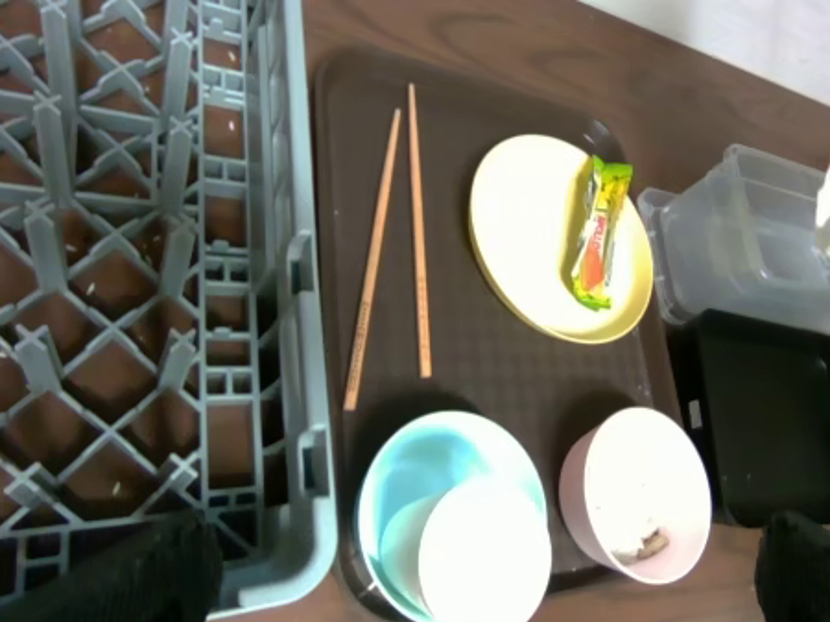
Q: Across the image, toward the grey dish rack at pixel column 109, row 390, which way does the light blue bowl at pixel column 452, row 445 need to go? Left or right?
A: Left
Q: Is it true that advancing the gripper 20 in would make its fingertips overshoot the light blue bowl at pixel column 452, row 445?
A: Yes
